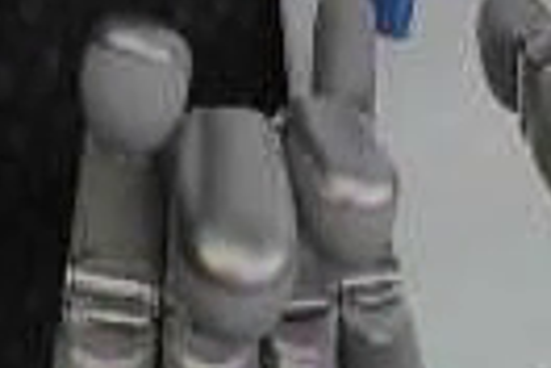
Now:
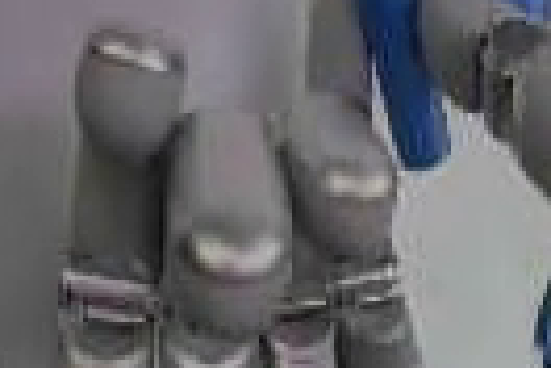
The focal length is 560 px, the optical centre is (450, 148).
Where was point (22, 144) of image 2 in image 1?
out of view
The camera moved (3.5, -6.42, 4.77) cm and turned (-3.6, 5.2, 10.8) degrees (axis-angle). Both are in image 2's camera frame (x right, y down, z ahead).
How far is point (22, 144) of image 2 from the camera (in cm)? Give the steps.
In image 1: out of view, so can't triangulate
Estimated depth ≈ 9.6 cm
